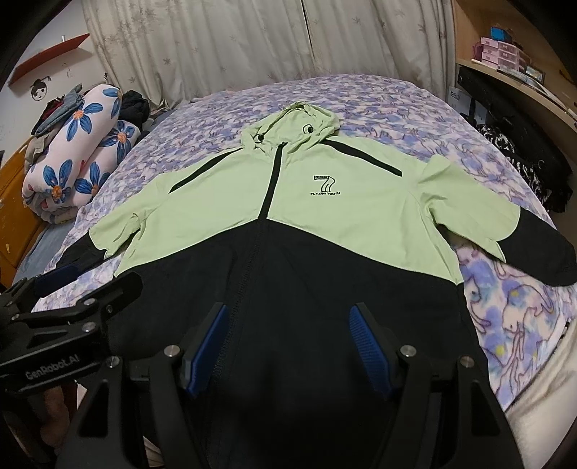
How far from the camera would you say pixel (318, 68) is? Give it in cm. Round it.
About 102 centimetres.
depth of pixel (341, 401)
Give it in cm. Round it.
It's roughly 16 centimetres from the lens.
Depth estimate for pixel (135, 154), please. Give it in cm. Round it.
Somewhere near 74 centimetres.
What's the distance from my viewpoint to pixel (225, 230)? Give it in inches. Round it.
It's roughly 13 inches from the lens.
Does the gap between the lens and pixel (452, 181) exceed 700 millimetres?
no
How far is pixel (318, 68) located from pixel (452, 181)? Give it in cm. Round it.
They're about 121 centimetres apart.
